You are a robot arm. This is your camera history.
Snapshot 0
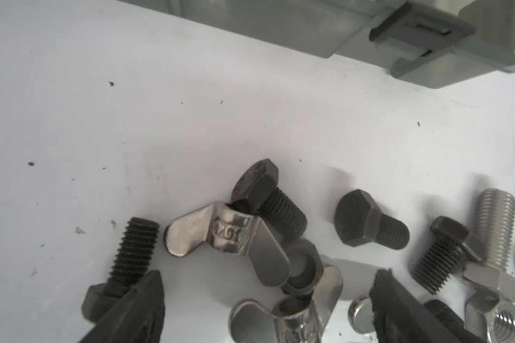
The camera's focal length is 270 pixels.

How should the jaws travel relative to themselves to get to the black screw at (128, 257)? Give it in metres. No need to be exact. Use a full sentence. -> Your fingertips get to the black screw at (128, 257) if you move the hand 0.05 meters to the left, 0.00 meters up and 0.01 meters forward.
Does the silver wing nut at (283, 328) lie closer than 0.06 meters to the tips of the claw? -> Yes
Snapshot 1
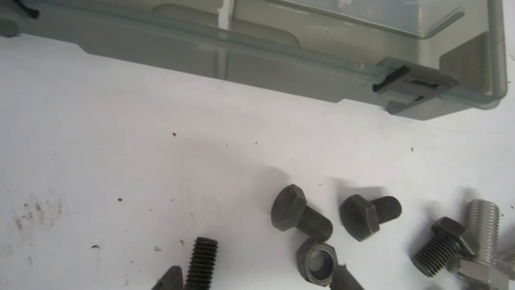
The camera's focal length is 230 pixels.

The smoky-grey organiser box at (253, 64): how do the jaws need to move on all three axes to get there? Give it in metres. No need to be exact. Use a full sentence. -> Your fingertips get to the smoky-grey organiser box at (253, 64) if you move the hand 0.00 meters to the left, 0.07 meters up and 0.06 meters forward.
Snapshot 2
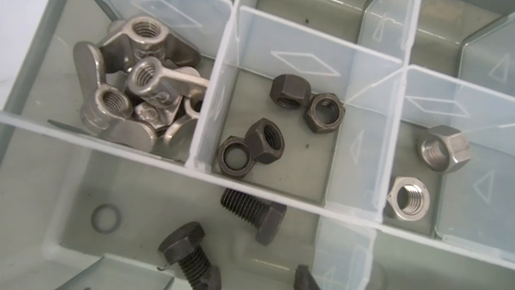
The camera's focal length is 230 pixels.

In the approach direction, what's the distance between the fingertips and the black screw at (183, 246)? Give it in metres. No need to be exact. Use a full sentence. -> Projected onto the approach axis, the distance from the fingertips to the black screw at (183, 246) comes to 0.02 meters.
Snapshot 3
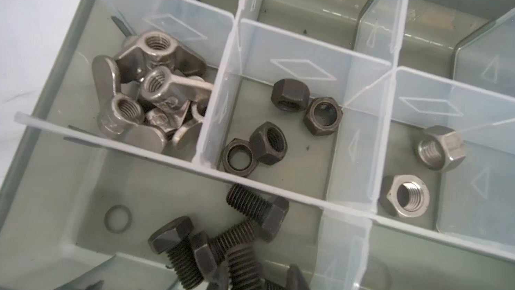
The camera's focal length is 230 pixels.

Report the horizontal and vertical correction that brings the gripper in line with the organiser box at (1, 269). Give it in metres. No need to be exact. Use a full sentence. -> To point right at the organiser box at (1, 269), I need to shift 0.11 meters to the left and 0.00 meters up.
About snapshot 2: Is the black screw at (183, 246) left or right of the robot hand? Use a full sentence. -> Relative to the gripper, the black screw at (183, 246) is on the left.
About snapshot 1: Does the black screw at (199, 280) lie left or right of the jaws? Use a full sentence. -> Relative to the end effector, the black screw at (199, 280) falls on the left.
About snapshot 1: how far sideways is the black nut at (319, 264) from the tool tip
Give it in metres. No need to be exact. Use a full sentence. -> Measured sideways from the fingers, the position of the black nut at (319, 264) is 0.04 meters to the right.
